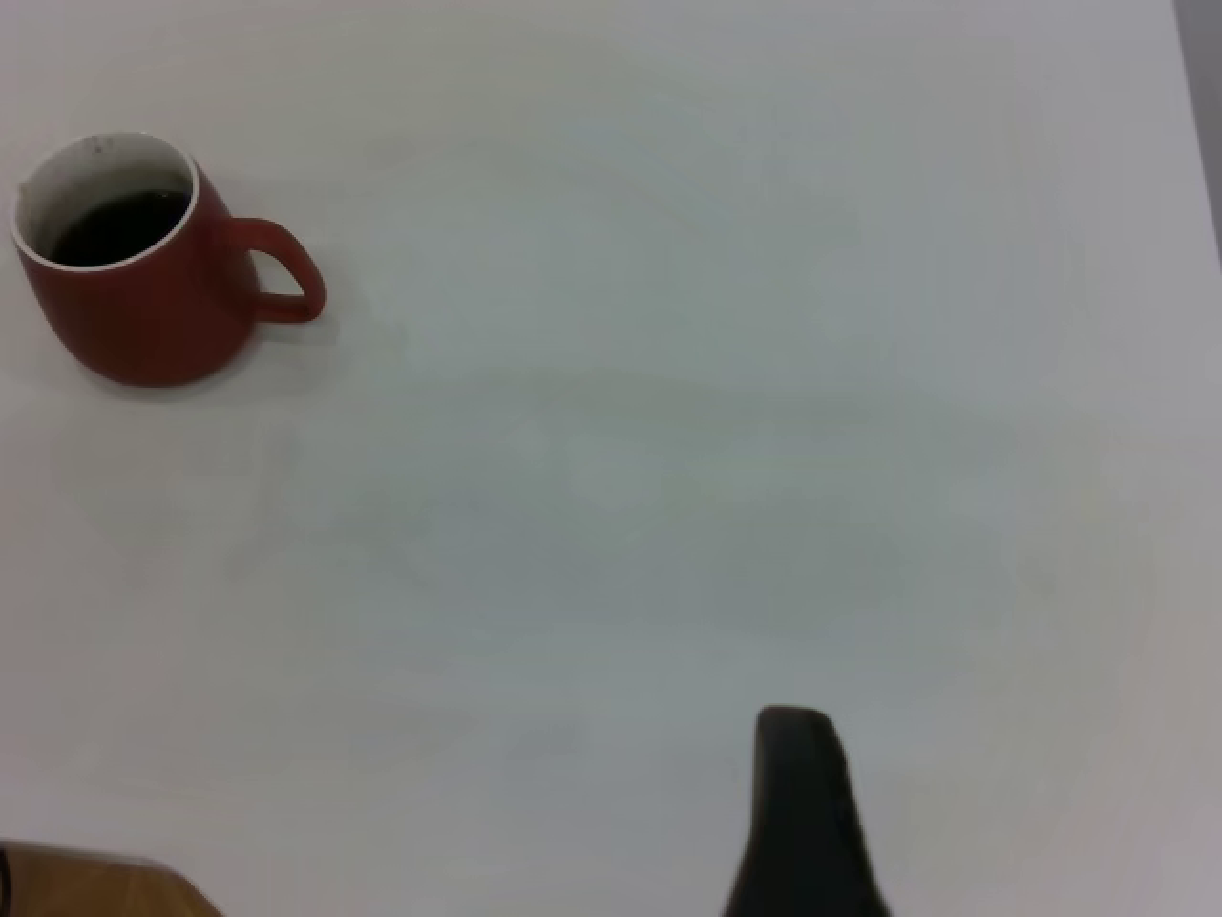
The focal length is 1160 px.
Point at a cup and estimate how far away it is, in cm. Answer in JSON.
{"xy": [144, 297], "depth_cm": 50.2}
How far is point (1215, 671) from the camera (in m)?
0.51
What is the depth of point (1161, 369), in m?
0.58
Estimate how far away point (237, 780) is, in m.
0.47
